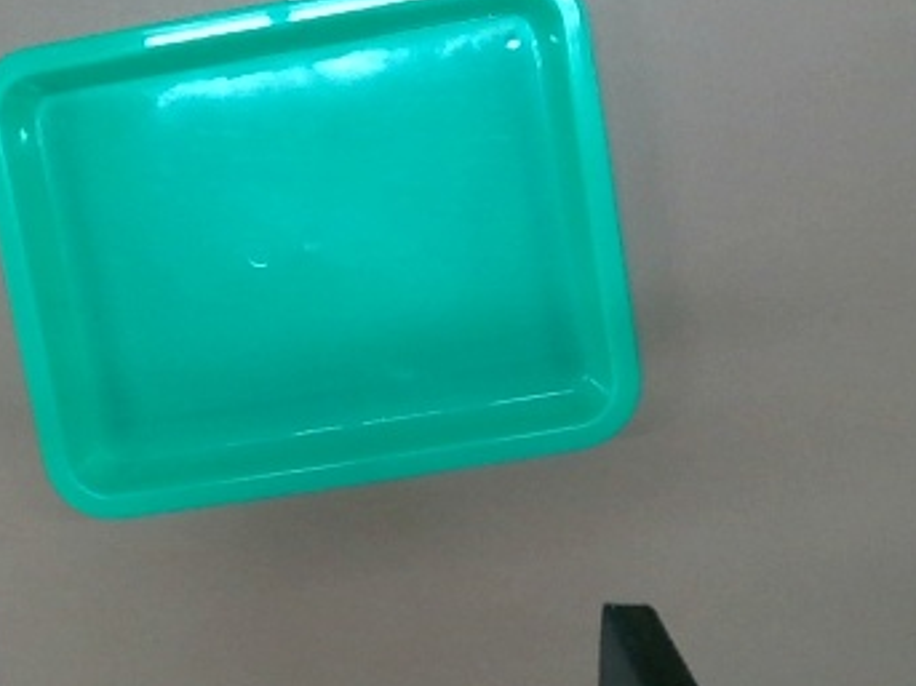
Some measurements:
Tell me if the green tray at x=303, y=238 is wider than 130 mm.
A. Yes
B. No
A. Yes
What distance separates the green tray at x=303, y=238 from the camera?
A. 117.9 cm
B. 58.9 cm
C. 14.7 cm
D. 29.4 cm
B. 58.9 cm
